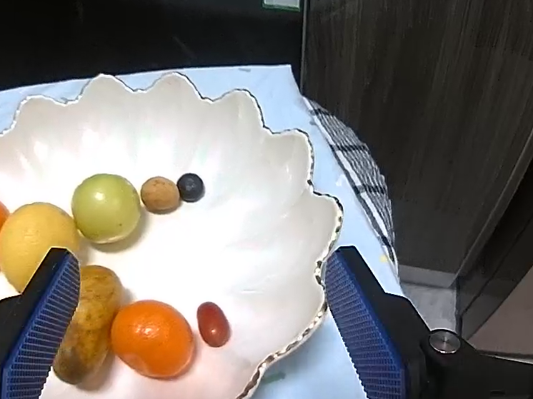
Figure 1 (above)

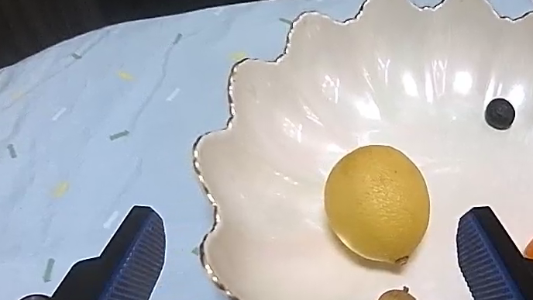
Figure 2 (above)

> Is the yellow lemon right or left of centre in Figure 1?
left
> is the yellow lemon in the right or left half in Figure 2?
right
